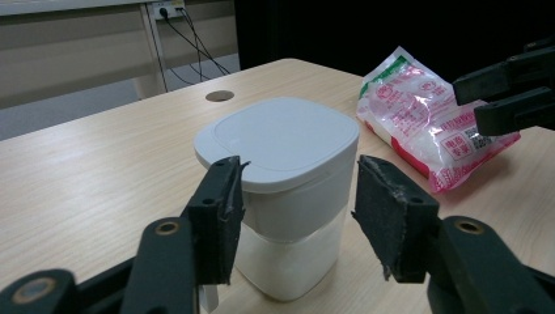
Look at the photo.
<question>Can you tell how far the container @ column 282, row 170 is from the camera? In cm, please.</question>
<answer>13.1 centimetres or so.</answer>
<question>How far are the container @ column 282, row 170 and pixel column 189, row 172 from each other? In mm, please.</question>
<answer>213 millimetres</answer>
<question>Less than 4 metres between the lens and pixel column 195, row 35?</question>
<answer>Yes.</answer>
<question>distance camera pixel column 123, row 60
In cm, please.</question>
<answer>150.6 centimetres.</answer>
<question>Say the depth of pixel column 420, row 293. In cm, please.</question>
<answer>It's roughly 19.8 centimetres from the lens.</answer>
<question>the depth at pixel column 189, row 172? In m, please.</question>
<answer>Approximately 0.318 metres.</answer>
